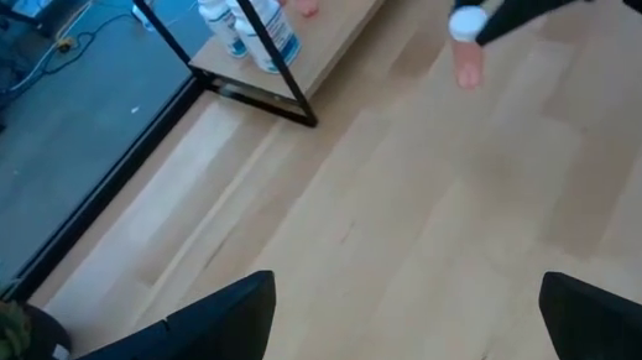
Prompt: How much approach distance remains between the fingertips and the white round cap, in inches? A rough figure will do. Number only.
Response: 9

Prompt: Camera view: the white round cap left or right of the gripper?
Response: right

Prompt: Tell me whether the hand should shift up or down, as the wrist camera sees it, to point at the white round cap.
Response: up

